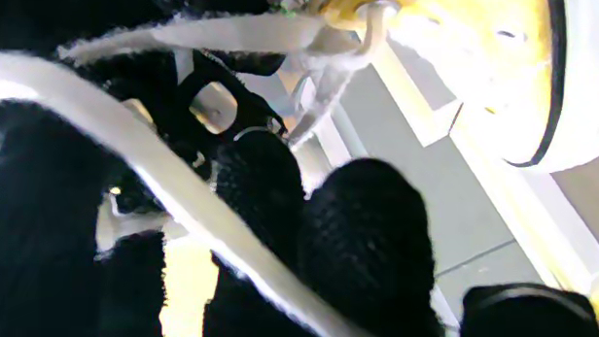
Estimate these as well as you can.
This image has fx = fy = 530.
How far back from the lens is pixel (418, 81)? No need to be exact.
Estimated at 62 cm.
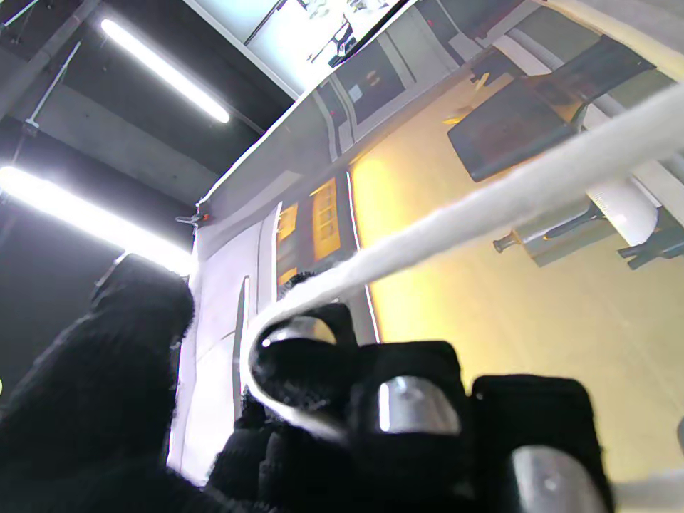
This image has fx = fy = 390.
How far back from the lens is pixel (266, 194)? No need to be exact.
Estimated at 100 cm.
